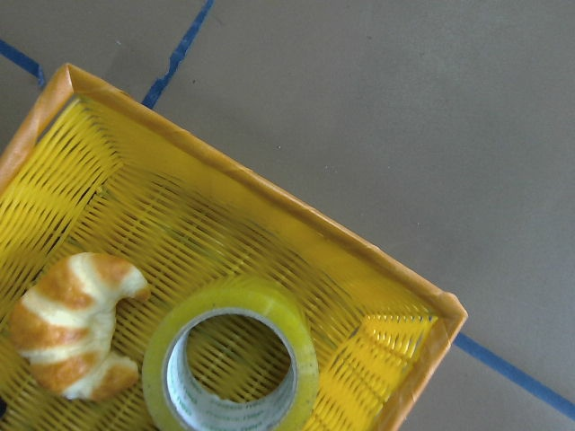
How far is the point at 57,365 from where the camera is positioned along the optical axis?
0.266 meters

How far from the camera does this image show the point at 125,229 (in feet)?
1.019

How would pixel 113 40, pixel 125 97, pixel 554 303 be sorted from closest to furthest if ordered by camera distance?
pixel 125 97 < pixel 554 303 < pixel 113 40

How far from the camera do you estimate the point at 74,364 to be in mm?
269

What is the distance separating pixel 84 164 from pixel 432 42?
27.0 centimetres

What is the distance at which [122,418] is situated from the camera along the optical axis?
0.306m

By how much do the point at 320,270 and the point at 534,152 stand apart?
18.1 centimetres

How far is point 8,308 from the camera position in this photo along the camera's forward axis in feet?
0.999

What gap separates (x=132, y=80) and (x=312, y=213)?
0.610 ft

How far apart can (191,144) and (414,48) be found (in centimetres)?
18.6

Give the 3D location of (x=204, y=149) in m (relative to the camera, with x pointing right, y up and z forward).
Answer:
(-0.050, 0.038, 0.247)

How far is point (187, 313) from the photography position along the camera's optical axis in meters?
0.252

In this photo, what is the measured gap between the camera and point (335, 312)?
30.2cm

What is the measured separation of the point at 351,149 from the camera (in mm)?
313

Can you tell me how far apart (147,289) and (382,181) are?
0.608ft

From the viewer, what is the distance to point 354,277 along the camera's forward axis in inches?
10.89

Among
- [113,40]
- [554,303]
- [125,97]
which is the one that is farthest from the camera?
[113,40]

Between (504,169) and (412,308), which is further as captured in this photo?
(504,169)

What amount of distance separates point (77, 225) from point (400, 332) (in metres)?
0.244

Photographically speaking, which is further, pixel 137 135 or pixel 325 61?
pixel 325 61

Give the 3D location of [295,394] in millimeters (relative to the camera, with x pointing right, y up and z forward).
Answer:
(4, -110, 253)

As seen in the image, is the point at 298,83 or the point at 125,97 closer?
the point at 125,97

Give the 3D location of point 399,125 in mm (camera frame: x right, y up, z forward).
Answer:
(83, 67, 312)
